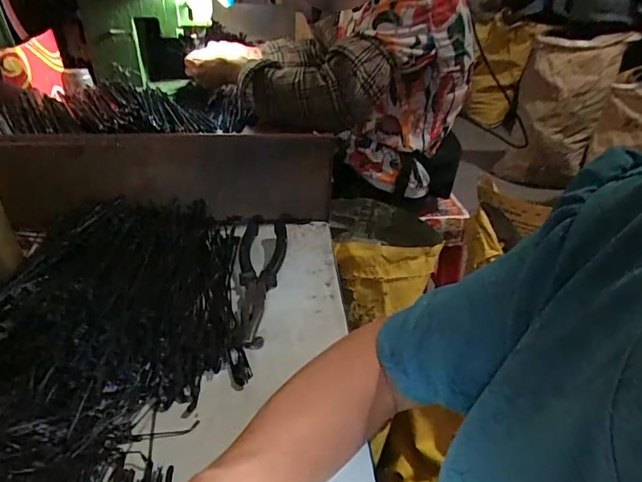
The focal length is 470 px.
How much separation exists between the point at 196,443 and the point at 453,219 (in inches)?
35.12

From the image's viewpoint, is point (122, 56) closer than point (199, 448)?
No

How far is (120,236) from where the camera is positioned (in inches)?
19.81

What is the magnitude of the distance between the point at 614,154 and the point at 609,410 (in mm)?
137

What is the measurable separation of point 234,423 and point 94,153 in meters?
0.355

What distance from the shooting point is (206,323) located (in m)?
0.440

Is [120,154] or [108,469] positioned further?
[120,154]

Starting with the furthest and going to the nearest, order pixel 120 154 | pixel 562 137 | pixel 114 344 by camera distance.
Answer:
pixel 562 137
pixel 120 154
pixel 114 344

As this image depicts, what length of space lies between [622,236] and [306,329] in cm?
30.5

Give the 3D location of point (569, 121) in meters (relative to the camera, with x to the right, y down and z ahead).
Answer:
(1.072, -0.515, 2.019)

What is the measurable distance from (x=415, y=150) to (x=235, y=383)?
2.326 ft

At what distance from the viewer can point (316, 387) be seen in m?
0.313

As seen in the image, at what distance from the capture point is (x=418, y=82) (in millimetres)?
899

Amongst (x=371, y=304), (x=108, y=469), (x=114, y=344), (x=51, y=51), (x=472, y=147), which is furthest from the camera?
(x=472, y=147)

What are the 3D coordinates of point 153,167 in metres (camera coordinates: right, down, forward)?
(-0.202, -0.089, 0.564)

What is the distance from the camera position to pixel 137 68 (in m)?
0.946

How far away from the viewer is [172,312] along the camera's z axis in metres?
0.449

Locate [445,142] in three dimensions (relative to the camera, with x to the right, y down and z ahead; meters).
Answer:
(0.275, -0.217, 1.032)

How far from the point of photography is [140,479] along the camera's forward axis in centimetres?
33.4

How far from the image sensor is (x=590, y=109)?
6.613 feet

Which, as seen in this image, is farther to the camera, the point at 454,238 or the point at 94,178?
the point at 454,238

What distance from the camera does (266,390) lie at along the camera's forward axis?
40.3 centimetres

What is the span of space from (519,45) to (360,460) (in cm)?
270.7
